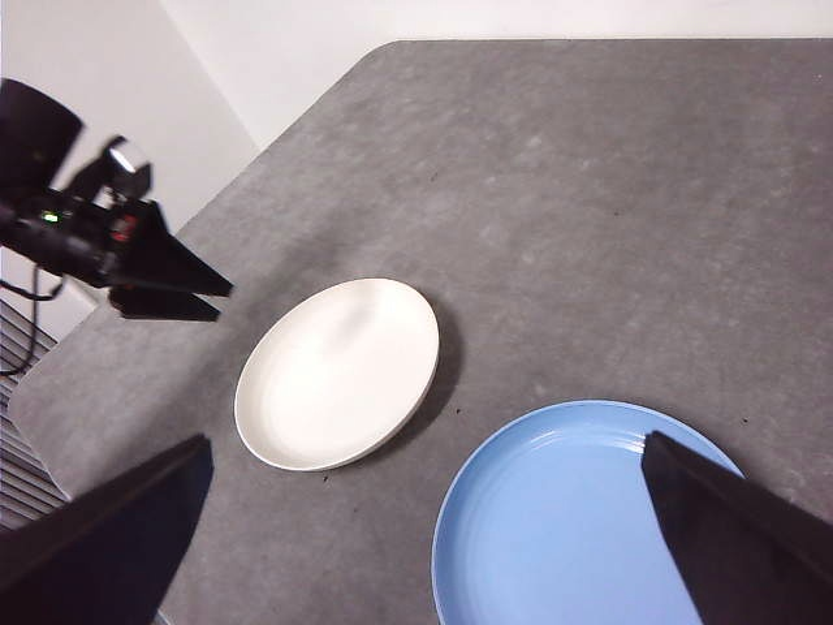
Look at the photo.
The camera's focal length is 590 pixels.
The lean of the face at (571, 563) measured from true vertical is 87 deg.
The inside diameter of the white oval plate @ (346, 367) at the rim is 19.4cm.
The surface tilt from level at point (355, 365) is 3 deg.
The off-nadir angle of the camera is 45 deg.
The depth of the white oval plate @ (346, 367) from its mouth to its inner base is 2.2cm.
